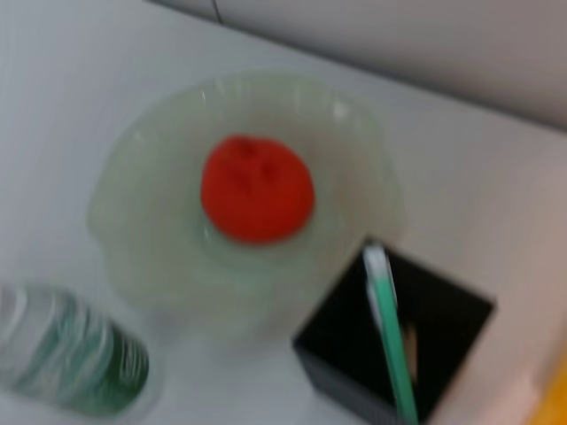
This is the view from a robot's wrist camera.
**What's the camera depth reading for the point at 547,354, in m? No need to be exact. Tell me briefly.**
It's roughly 0.34 m from the lens.

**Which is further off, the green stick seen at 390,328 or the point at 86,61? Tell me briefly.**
The point at 86,61, it's more distant.

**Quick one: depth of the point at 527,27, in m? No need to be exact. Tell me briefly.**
Approximately 0.38 m.

